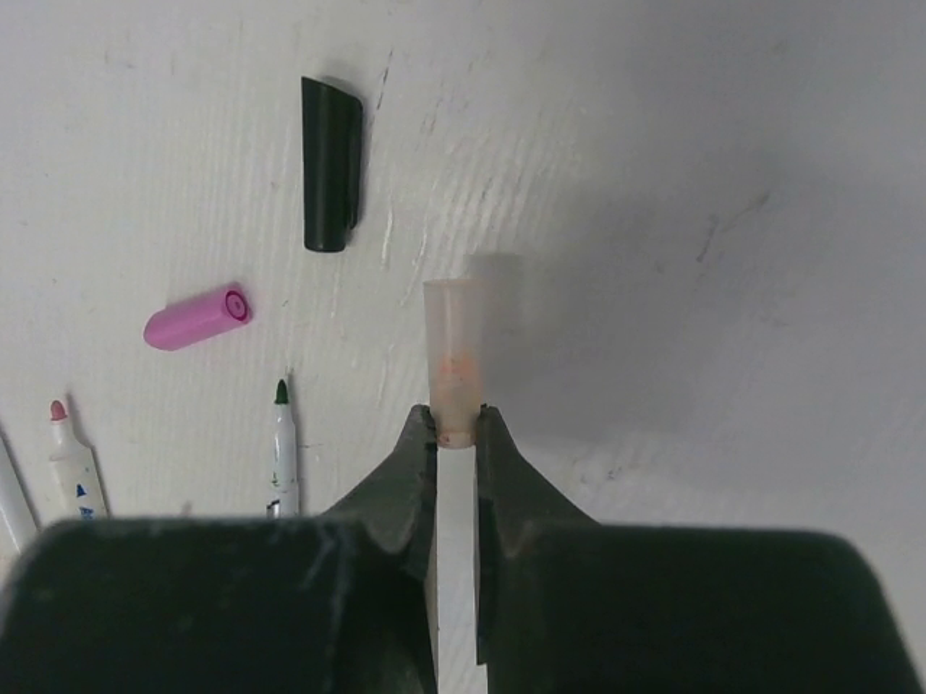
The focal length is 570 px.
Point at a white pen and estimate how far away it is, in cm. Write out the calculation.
Location: (453, 347)
Endpoints: (454, 279), (454, 448)
Size in the image = 448 - 279 = 169 px
Actual size ≈ 4.2 cm
Depth = focal length × actual size / size in the image = 570 × 4.2 / 169 = 14.2 cm
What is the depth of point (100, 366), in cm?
18.9
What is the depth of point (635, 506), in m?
0.158
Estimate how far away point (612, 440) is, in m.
0.154
